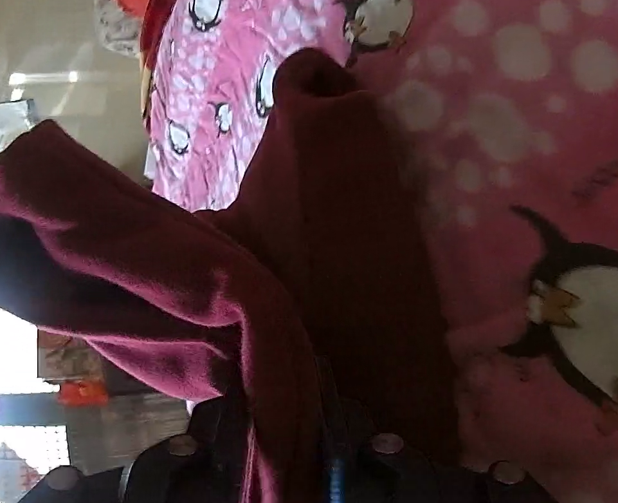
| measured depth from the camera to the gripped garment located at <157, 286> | 95 mm |
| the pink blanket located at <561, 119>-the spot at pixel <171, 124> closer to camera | the pink blanket located at <561, 119> |
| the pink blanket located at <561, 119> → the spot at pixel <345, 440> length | 87 mm |
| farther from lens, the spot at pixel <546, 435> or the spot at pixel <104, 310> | the spot at pixel <104, 310> |
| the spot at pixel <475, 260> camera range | 103 mm |
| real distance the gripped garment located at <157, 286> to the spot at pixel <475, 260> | 85 mm |
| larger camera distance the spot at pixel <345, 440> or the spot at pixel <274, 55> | the spot at pixel <274, 55> |
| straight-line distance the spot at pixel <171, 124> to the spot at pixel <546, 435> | 476 mm |
